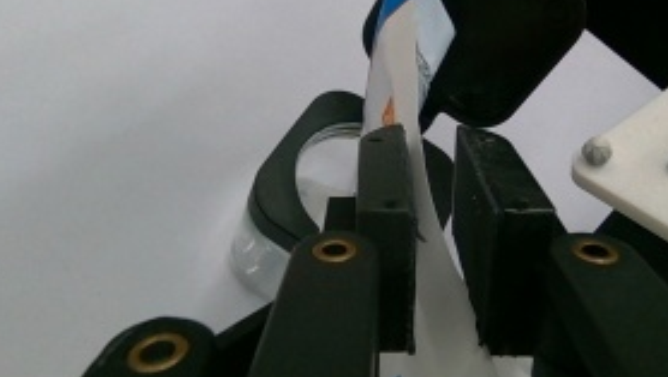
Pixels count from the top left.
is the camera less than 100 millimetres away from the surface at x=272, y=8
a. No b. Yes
a
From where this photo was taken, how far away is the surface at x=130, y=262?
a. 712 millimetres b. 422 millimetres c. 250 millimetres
c
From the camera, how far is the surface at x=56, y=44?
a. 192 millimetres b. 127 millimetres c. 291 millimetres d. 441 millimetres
c
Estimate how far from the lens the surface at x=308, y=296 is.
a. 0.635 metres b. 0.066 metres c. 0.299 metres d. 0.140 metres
b
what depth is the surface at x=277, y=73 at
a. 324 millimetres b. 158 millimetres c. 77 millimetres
a
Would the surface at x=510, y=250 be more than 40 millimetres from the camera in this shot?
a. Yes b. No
a
